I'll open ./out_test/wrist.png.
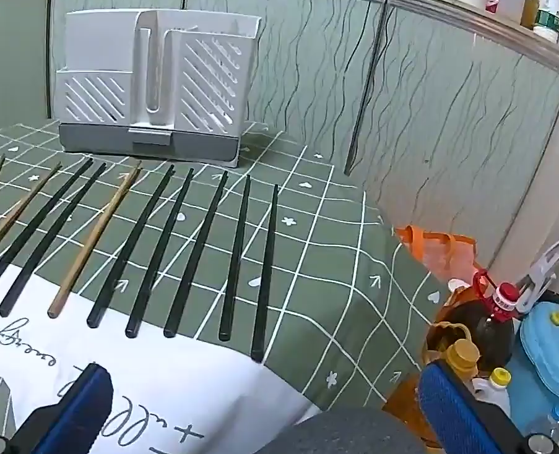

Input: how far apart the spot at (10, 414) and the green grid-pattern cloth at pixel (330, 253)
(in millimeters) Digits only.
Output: 287
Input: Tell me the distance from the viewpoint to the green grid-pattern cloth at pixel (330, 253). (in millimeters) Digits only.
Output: 346
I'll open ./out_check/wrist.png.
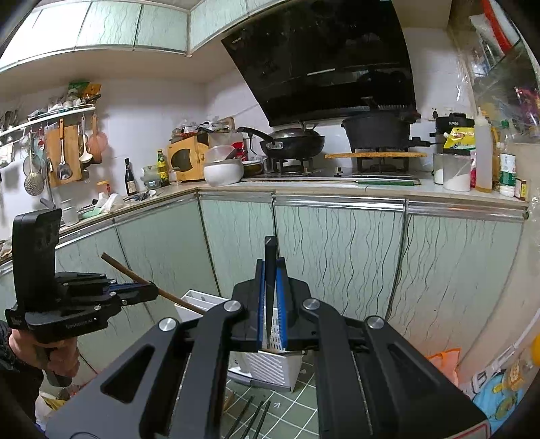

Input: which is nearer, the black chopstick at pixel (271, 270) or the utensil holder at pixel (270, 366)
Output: black chopstick
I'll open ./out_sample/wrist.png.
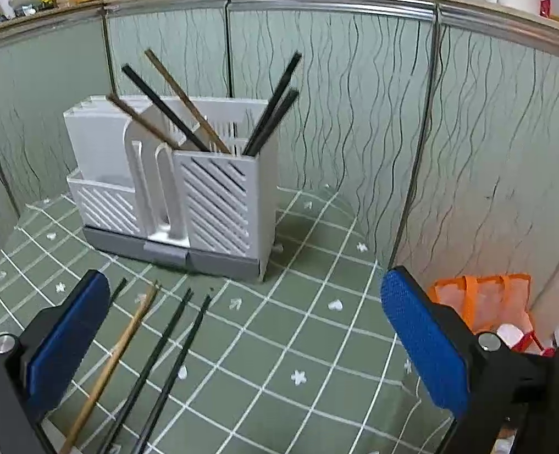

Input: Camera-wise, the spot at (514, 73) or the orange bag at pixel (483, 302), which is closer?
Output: spot at (514, 73)
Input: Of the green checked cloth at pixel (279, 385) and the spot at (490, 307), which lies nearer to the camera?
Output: green checked cloth at pixel (279, 385)
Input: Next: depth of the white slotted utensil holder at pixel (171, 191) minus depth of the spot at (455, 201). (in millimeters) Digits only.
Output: -322
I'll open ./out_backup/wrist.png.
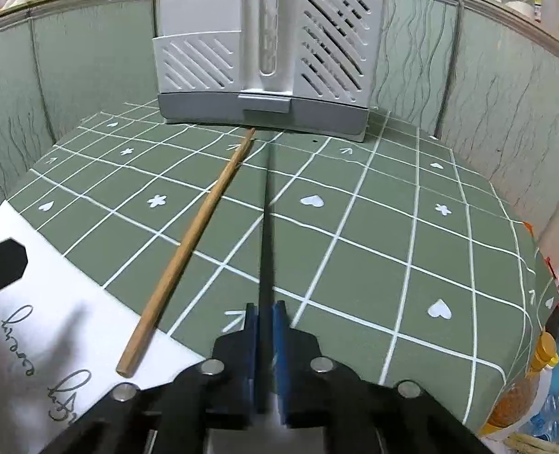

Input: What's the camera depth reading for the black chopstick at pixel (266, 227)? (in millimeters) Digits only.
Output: 173
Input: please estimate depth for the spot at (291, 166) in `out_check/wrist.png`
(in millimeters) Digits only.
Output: 1029
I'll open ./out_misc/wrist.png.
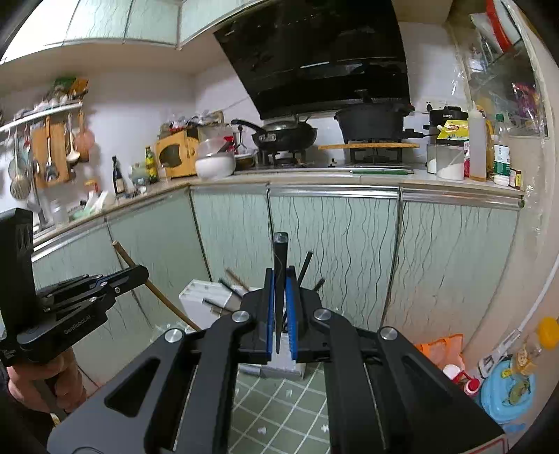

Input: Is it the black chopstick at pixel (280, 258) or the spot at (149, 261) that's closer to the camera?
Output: black chopstick at pixel (280, 258)
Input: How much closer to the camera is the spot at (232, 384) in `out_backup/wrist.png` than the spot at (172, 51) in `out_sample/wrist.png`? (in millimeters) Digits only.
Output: 679
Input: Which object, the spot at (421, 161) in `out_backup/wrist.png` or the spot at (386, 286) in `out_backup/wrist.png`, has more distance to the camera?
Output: spot at (421, 161) in `out_backup/wrist.png`
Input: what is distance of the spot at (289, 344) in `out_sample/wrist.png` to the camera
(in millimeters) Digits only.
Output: 325
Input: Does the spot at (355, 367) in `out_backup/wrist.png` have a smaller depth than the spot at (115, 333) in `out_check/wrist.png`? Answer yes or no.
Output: Yes.
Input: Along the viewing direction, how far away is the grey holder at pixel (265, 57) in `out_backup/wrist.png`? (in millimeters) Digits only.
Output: 252
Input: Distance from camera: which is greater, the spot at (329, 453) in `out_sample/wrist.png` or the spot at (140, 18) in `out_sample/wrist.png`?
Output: spot at (140, 18) in `out_sample/wrist.png`
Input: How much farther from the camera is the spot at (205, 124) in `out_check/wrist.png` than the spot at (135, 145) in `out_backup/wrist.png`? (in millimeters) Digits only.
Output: 878
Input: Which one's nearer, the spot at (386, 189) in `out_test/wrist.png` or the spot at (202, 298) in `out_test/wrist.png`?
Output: spot at (202, 298) in `out_test/wrist.png`
